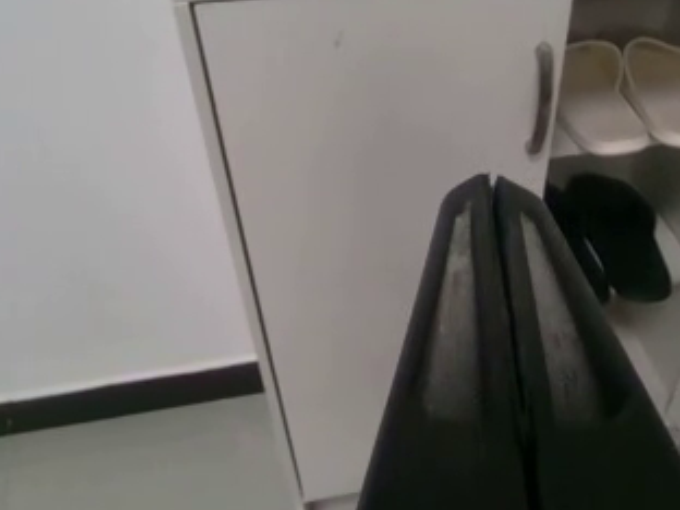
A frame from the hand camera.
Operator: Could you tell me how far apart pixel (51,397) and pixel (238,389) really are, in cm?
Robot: 25.6 centimetres
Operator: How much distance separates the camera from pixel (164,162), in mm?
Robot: 826 millimetres
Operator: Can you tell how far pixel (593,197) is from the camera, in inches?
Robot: 33.2 inches
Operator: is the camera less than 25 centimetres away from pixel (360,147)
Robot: No
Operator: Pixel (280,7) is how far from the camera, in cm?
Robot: 42.6 centimetres
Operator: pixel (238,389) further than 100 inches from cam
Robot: No
